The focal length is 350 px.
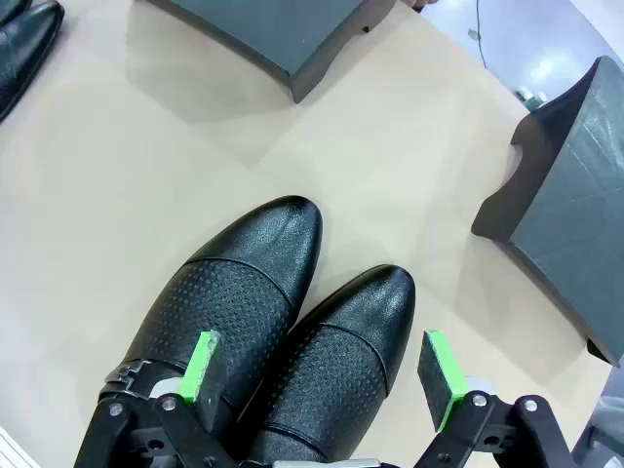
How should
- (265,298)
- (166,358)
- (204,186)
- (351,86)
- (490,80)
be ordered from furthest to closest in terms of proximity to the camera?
(490,80)
(351,86)
(204,186)
(265,298)
(166,358)

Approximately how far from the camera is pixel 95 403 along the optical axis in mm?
220

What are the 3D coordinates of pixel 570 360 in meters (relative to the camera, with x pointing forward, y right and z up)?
(0.297, 0.281, -0.130)

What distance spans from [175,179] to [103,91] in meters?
0.117

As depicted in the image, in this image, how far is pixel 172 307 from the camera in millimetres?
201

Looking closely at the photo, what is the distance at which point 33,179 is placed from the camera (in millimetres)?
235

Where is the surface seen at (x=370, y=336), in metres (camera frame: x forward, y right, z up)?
(0.221, 0.037, -0.062)

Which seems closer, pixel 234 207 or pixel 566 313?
pixel 234 207

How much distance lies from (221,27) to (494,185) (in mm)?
274

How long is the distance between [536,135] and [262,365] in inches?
12.03

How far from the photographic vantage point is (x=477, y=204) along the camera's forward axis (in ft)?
0.982

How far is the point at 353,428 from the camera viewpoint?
0.195 m

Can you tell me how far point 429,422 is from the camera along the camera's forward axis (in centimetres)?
26.3

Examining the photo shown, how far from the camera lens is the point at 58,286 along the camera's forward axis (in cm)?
22.9

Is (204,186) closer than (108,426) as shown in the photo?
No

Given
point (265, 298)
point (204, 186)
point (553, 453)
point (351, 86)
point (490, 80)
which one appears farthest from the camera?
point (490, 80)

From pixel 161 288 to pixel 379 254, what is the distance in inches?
6.68

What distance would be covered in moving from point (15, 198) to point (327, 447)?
31.4cm

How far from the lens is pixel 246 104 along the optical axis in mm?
275

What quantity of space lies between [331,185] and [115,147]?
18.2cm

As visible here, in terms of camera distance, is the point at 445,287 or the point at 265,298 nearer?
the point at 265,298

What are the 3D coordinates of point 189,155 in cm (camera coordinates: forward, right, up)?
(26.2, -9.7, 6.7)

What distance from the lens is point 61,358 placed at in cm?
22.0
